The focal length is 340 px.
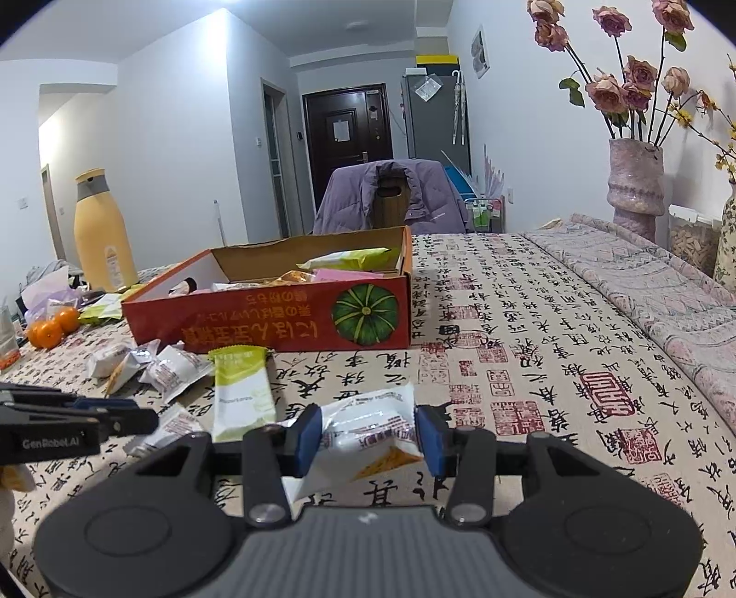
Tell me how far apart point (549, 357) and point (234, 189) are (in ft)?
9.696

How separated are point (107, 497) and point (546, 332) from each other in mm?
356

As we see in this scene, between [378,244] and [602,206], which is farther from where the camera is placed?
[602,206]

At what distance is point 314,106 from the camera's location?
13.315 ft

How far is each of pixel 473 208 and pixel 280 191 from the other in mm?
2591

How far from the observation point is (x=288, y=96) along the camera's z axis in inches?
139.97

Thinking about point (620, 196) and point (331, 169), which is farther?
point (331, 169)

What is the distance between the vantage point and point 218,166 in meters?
2.505

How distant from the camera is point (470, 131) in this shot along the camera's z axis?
2518 mm

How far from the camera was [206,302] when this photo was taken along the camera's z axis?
1.010ft

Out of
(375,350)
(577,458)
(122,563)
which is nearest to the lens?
(122,563)

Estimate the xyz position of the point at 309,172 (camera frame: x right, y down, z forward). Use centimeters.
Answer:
(-86.0, -231.2, 450.6)

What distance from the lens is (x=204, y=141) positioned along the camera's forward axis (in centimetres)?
239.0

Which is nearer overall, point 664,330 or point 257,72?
point 664,330

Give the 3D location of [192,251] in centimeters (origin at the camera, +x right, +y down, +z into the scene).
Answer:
(-167.1, -76.7, 285.8)

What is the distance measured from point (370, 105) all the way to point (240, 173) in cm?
254.3

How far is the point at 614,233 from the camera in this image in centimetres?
57.0

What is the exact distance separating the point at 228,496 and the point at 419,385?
0.534 feet

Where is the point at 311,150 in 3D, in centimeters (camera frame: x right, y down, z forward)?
(-82.8, -261.4, 436.4)

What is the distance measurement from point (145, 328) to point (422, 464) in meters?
0.335

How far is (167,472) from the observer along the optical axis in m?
0.070

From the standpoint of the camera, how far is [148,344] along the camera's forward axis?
1.029 feet

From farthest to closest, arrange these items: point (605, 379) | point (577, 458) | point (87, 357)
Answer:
point (87, 357) > point (605, 379) > point (577, 458)
